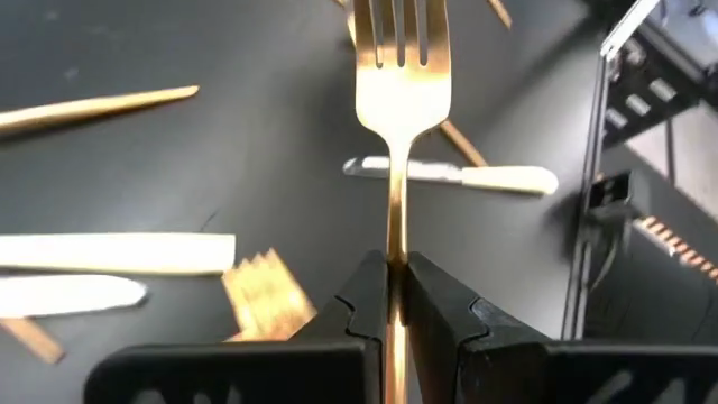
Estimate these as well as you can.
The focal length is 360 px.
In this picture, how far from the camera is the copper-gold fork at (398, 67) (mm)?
118
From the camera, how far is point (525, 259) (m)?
0.320
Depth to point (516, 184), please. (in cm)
34.1
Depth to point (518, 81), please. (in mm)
423
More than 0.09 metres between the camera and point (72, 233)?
yes
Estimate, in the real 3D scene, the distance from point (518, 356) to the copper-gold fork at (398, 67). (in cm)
9.9
